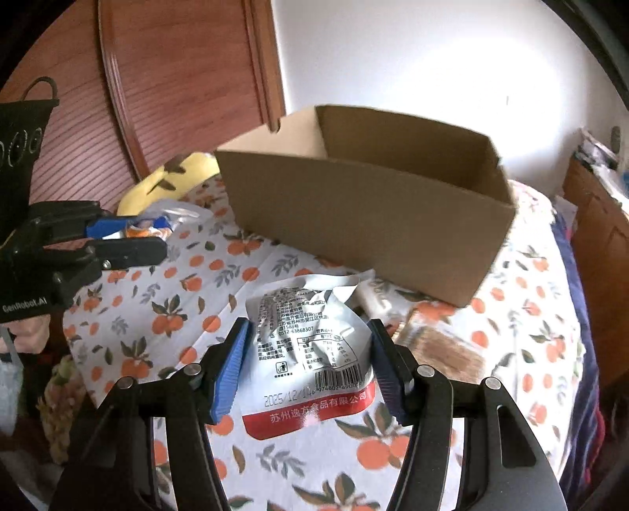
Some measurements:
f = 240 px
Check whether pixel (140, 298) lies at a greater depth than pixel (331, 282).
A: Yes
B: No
A
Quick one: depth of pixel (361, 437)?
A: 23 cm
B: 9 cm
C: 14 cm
C
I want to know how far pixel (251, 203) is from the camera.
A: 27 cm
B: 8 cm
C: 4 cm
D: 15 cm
A
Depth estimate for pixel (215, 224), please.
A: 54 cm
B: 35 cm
B
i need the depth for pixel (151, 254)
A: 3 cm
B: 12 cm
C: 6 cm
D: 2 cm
B
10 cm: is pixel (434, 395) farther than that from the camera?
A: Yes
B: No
B
